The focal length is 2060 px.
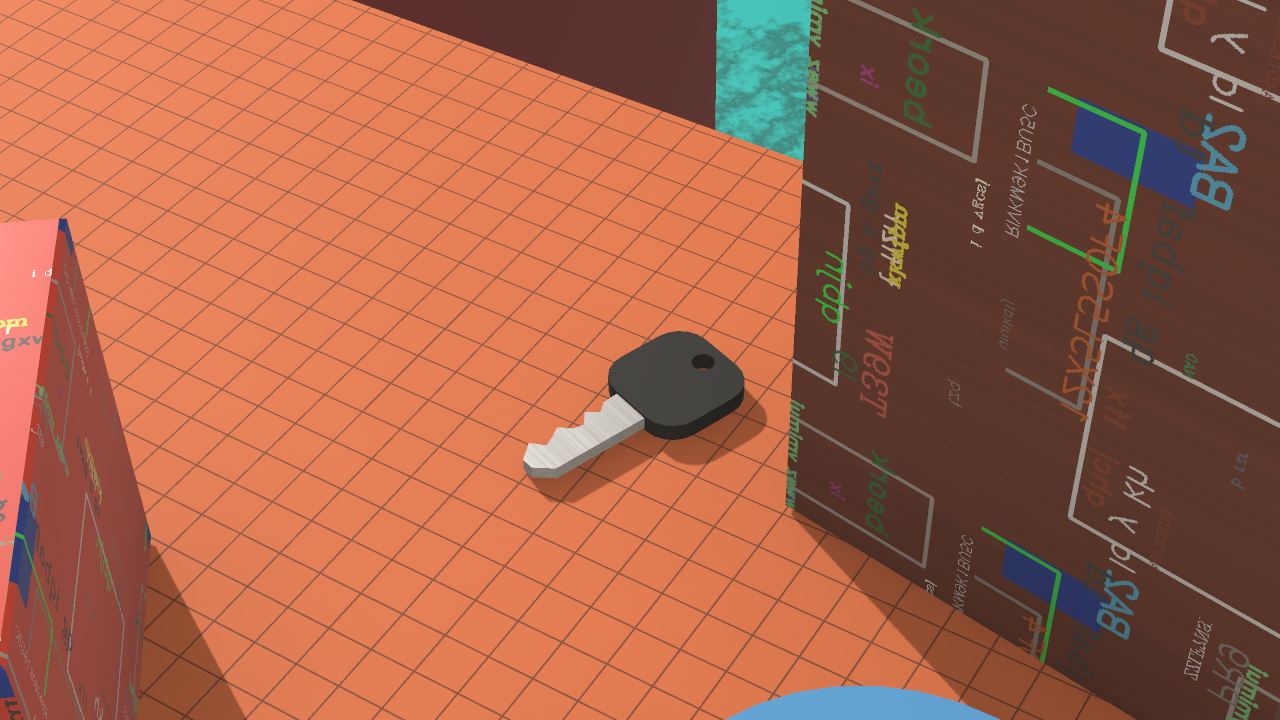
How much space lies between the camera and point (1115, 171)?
0.805 ft

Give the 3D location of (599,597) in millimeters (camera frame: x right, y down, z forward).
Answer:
(-6, 37, 318)

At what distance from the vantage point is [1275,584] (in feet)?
0.869

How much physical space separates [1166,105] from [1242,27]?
0.050 ft

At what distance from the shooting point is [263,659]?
311mm

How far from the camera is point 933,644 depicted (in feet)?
1.020

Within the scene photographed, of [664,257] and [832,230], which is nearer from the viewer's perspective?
[832,230]

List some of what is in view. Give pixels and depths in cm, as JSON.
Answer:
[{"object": "key", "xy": [648, 401], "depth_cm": 34.5}]

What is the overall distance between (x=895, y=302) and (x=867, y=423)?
2.6 cm

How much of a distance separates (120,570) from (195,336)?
0.238ft

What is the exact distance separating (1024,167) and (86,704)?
0.138 meters

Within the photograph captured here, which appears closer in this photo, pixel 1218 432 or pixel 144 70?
pixel 1218 432

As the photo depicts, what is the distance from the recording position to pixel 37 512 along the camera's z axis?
24.9 cm

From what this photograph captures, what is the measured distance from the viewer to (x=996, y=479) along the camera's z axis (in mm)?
291

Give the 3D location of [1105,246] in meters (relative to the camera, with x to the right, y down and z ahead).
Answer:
(0.057, -0.014, 0.253)

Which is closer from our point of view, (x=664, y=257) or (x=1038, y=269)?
(x=1038, y=269)

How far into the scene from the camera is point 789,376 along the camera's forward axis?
1.160 feet

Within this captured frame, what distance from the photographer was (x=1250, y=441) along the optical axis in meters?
0.254
